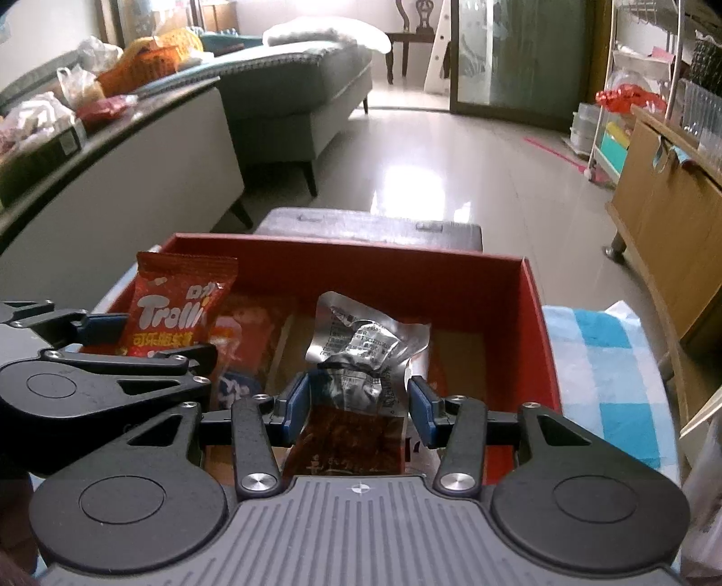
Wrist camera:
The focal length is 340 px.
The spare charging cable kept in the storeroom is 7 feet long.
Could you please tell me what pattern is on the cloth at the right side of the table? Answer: Blue and white checks
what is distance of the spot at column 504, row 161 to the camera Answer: 1055 mm.
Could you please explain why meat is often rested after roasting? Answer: Resting lets the juices settle back through the meat, so less is lost when it is carved.
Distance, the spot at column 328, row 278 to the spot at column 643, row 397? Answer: 272 mm.
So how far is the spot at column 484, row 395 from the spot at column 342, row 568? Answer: 201 mm.
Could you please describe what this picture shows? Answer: A black robotic gripper holds a shiny packet over a red box containing other snack packets, with a living space in the background.
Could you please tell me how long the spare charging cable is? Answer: 7 feet
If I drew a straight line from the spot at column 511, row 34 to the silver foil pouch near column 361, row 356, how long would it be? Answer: 1792 mm.
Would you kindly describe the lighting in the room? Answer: The room is lit brightly from the back, with a strong glare reflecting off the shiny floor.
